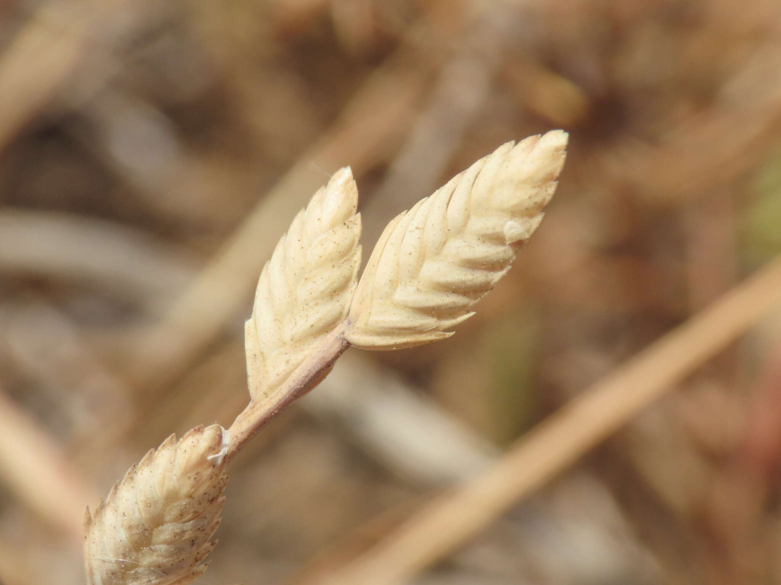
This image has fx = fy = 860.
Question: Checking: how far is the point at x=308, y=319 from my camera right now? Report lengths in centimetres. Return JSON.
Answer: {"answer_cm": 3.9}

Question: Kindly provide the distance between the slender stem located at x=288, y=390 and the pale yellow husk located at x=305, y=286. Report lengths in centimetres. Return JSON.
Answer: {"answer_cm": 0.5}

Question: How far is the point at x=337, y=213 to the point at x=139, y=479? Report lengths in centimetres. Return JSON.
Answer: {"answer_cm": 1.5}

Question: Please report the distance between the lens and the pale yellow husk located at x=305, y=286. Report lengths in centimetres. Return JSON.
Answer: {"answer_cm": 4.0}

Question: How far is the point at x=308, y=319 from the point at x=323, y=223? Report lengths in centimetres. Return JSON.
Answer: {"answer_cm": 0.4}

